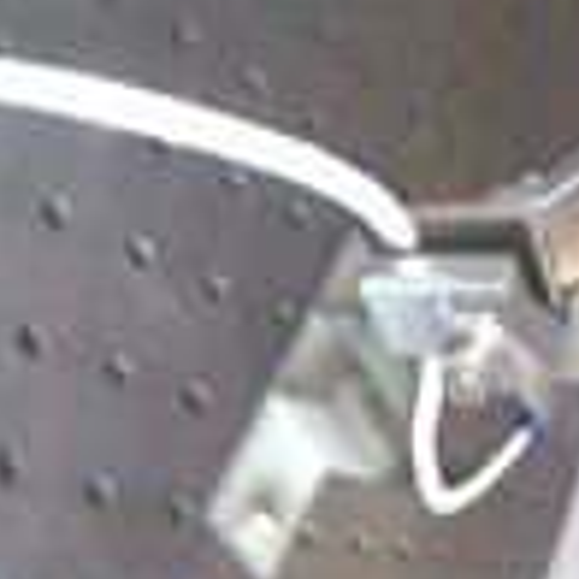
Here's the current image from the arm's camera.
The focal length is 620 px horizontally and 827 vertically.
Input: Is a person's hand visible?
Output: No, there is no hand in view.
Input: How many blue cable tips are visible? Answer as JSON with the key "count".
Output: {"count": 1}
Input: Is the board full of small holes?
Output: Yes, it is.
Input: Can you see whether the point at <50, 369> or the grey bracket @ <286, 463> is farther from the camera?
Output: The grey bracket @ <286, 463>.
